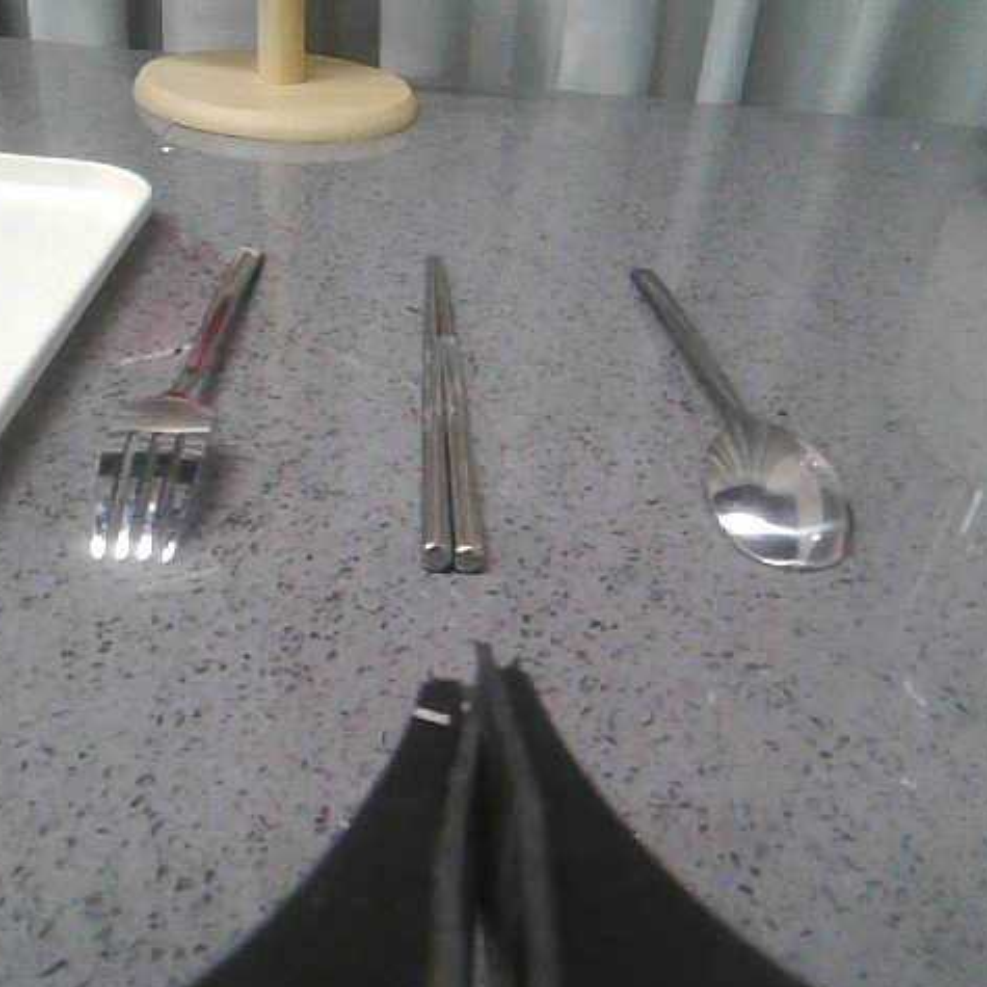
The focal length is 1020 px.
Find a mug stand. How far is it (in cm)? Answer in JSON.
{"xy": [277, 94], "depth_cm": 52.9}
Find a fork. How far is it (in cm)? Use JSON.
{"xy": [179, 416], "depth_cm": 25.1}
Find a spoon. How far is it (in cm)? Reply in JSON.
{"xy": [749, 445], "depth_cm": 29.1}
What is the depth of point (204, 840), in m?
0.167
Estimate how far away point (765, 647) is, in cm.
22.0
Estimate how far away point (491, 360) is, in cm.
32.3
